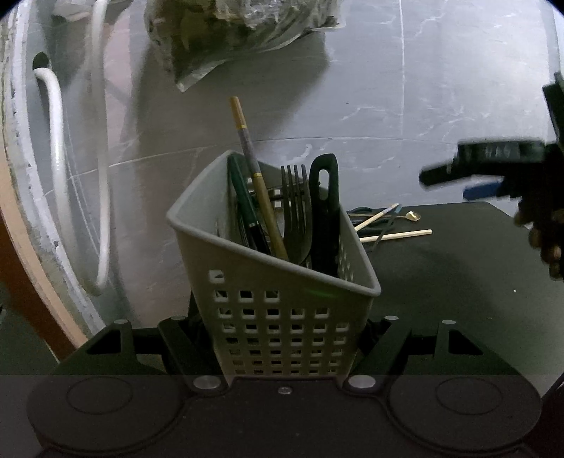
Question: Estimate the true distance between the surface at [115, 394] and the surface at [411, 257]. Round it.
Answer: 15 inches.

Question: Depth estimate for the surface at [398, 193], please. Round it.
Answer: 19 inches.

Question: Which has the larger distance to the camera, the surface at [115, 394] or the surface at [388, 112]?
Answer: The surface at [388, 112].

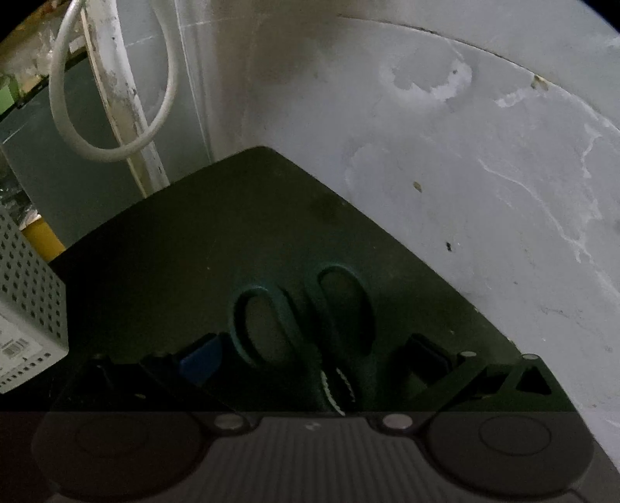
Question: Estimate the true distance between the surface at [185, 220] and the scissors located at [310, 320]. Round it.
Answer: 5 inches.

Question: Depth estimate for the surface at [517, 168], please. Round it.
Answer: 4 inches.

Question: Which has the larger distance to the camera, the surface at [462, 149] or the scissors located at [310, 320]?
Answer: The scissors located at [310, 320].

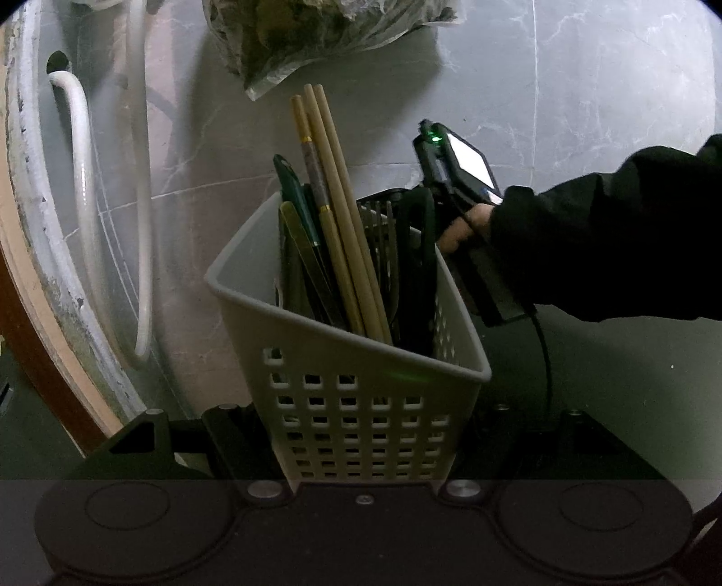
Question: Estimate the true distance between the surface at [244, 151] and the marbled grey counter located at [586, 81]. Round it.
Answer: 20 inches.

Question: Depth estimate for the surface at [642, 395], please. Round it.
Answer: 9 inches.

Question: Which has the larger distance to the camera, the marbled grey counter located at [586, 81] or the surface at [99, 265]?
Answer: The marbled grey counter located at [586, 81].

